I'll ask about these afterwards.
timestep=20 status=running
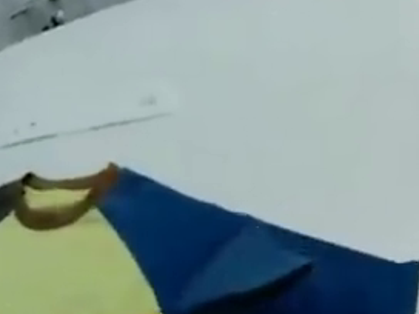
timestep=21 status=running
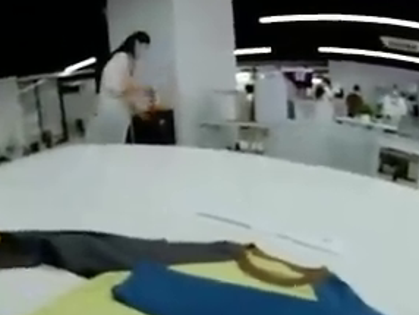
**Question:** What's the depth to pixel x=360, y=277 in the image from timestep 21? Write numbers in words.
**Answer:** thirty-eight centimetres

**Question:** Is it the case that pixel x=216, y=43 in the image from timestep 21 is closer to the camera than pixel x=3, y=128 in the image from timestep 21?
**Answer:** yep

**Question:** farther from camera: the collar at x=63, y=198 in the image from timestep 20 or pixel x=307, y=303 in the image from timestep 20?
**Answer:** the collar at x=63, y=198 in the image from timestep 20

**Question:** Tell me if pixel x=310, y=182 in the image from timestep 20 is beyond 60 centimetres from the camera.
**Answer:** nope

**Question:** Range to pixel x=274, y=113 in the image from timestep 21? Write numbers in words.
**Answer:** two hundred fifty-one centimetres

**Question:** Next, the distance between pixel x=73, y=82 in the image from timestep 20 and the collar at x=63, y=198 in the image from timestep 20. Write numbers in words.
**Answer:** thirty-one centimetres

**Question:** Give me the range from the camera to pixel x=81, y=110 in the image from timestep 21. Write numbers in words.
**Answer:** four hundred ninety-five centimetres

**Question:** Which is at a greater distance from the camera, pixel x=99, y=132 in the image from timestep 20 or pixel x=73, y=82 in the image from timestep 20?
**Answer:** pixel x=73, y=82 in the image from timestep 20

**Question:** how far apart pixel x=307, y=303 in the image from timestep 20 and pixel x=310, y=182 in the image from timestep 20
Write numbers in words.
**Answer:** eleven centimetres

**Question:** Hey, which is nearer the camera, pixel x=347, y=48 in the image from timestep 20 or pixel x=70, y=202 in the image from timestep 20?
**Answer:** pixel x=70, y=202 in the image from timestep 20

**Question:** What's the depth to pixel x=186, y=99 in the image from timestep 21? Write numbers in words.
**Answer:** three hundred six centimetres

